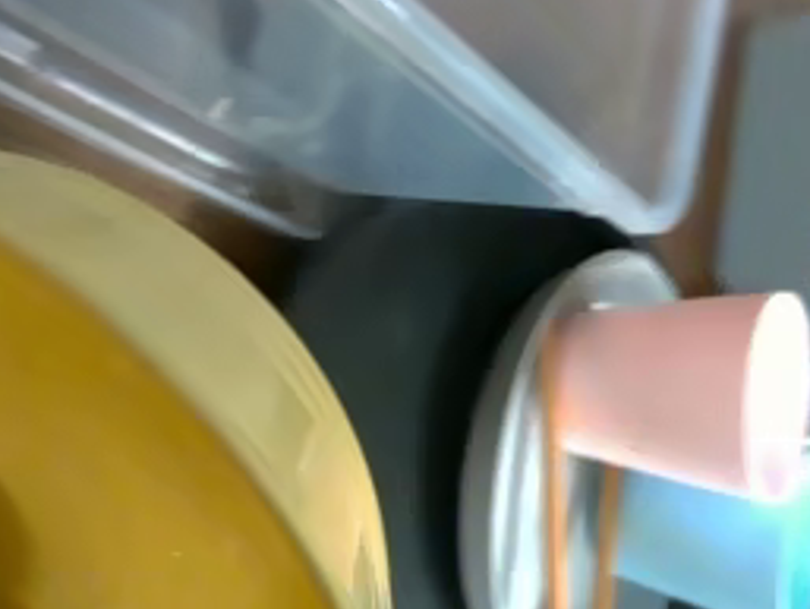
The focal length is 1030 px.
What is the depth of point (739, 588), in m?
0.41
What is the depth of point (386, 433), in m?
0.33
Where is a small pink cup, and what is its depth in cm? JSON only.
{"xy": [688, 377], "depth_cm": 34.8}
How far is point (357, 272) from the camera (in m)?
0.31
